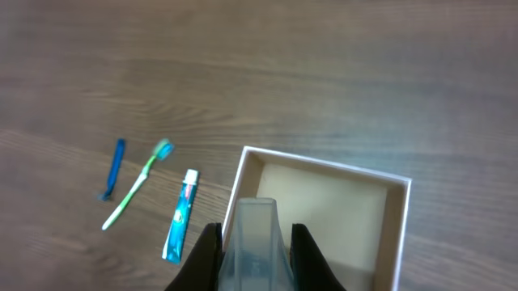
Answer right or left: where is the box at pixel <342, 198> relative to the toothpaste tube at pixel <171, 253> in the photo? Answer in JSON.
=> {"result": "right"}
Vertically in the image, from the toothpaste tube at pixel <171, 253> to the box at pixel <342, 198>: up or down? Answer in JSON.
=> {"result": "up"}
